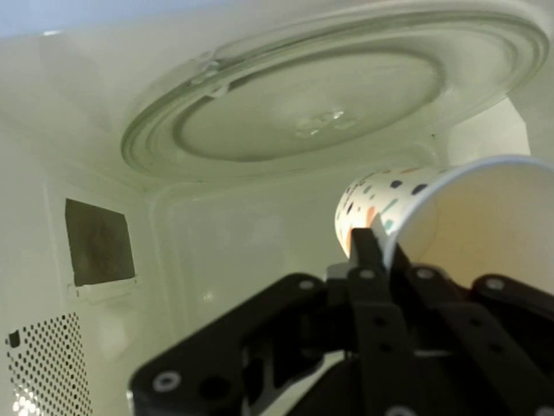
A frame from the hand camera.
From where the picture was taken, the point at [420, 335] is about 11 cm away.
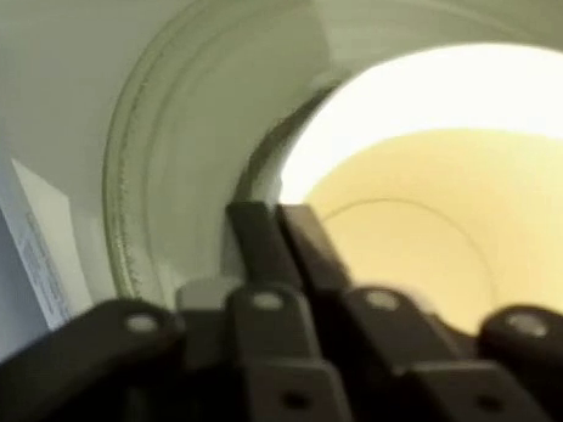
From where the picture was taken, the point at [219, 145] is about 32 cm away.
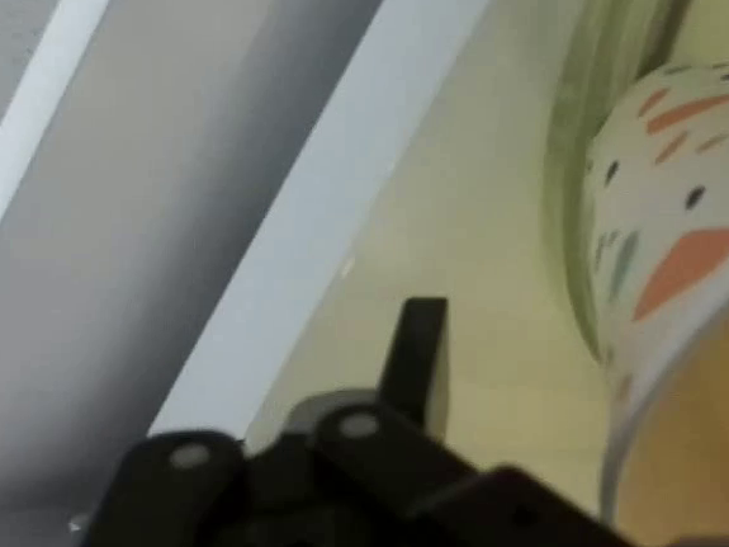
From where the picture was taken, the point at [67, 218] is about 21 cm away.
